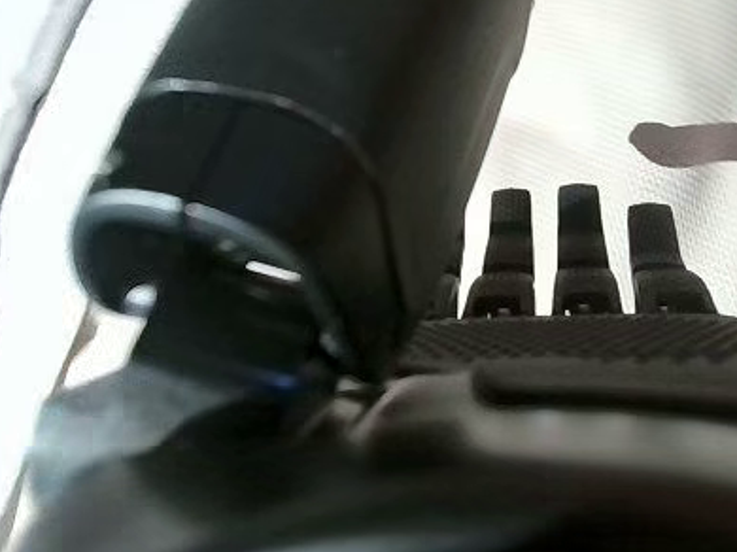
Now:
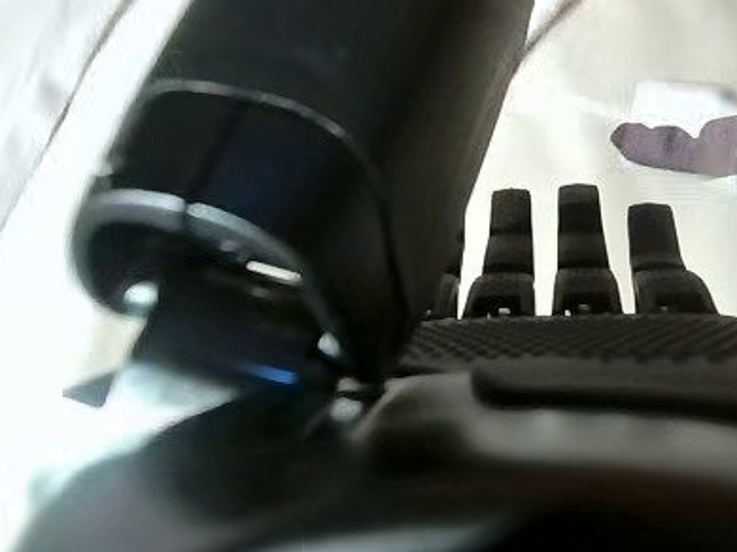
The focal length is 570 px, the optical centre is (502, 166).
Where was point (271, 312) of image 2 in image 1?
on the gripper
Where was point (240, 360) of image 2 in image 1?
on the gripper
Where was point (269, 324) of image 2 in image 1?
on the gripper
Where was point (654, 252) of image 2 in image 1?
on the gripper
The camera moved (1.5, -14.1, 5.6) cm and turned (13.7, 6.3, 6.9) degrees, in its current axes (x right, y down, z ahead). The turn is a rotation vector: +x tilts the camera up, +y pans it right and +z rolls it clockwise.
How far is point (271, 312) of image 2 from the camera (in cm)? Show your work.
In image 1: it moves with the camera, so can't triangulate
Depth: about 5.2 cm
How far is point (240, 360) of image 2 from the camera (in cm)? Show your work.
In image 1: it moves with the camera, so can't triangulate
Depth: about 5.2 cm
